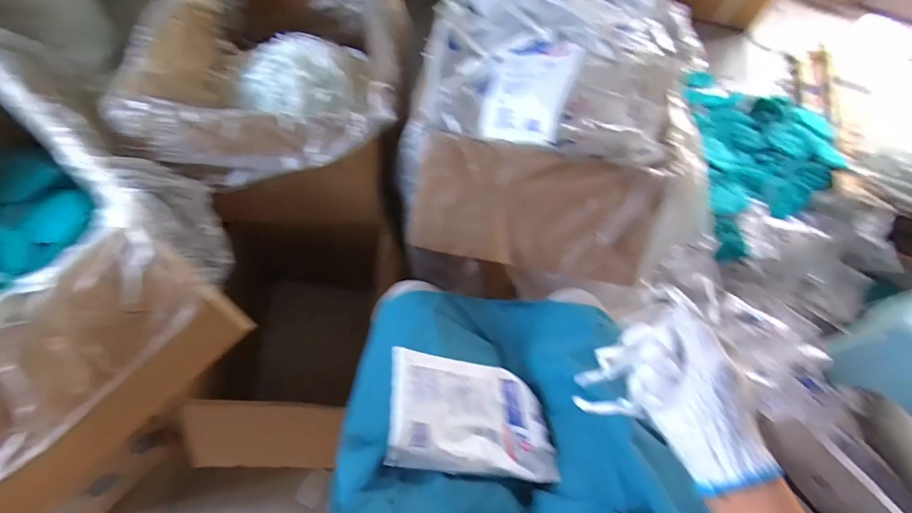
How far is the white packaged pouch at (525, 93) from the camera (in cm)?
62.8
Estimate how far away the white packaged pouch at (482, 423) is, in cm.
47.5
